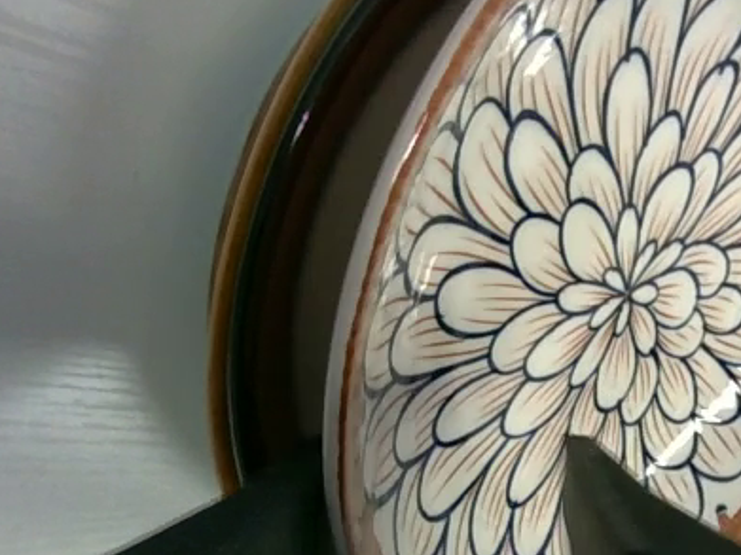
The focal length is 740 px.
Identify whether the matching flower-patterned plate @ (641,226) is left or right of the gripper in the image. Right
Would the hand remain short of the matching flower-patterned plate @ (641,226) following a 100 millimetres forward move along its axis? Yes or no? No
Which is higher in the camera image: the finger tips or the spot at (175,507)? The finger tips
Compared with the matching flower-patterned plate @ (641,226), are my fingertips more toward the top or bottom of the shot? Bottom
